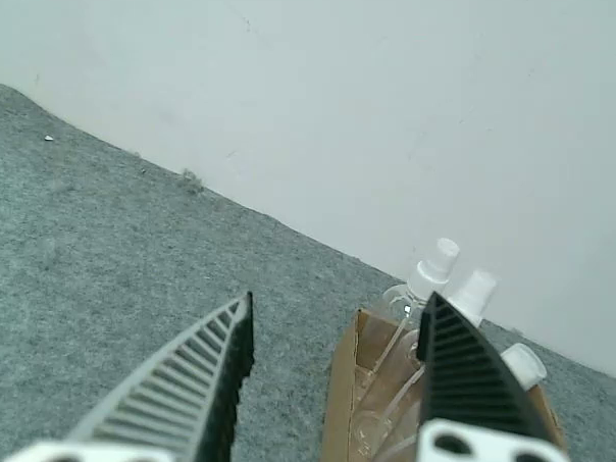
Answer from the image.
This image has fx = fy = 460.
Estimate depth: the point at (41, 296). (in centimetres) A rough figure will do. Roughly 36 centimetres
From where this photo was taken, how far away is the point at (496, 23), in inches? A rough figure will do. Roughly 19 inches
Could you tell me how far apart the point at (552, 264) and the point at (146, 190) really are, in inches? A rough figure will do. Roughly 20 inches
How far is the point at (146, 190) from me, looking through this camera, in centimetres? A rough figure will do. Roughly 56 centimetres
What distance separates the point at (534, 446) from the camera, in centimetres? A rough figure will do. Roughly 7 centimetres
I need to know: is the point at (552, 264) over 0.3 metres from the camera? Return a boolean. True
